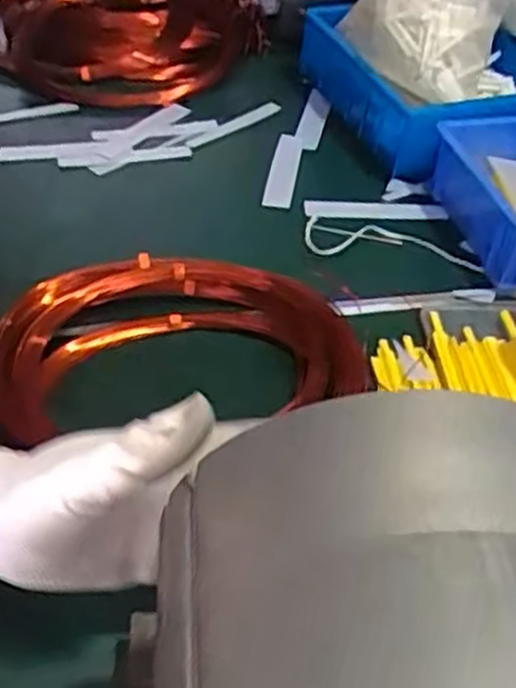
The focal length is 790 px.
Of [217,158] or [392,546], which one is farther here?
[217,158]

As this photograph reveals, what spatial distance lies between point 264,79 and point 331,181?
6.74 inches

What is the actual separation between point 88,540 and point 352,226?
0.386 meters

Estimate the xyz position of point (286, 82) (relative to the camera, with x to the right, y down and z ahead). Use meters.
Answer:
(0.025, -0.248, 0.786)

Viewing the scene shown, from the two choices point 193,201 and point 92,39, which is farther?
point 92,39

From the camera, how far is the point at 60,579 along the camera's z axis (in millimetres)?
321

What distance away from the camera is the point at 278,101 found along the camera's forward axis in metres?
0.752

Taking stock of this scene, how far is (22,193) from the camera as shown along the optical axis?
644 millimetres

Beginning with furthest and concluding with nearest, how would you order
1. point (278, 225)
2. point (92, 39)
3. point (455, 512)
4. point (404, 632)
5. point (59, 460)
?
point (92, 39) > point (278, 225) > point (59, 460) > point (455, 512) > point (404, 632)

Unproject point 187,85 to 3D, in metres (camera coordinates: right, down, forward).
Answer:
(-0.069, -0.241, 0.765)

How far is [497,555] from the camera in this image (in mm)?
196

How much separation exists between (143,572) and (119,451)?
96mm

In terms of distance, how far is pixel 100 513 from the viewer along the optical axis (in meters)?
0.283

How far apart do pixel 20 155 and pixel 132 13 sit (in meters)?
0.238

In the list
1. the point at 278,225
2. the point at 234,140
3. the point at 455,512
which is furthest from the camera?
the point at 234,140

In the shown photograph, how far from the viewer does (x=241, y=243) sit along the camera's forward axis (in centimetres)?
62.0

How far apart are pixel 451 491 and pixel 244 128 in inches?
21.83

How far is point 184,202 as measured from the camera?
25.36 inches

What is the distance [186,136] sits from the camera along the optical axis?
2.300ft

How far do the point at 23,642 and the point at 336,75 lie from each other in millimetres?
577

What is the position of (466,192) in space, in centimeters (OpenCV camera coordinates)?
(15.4, -11.2, 62.1)

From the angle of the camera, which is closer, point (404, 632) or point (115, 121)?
point (404, 632)

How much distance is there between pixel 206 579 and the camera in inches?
8.58
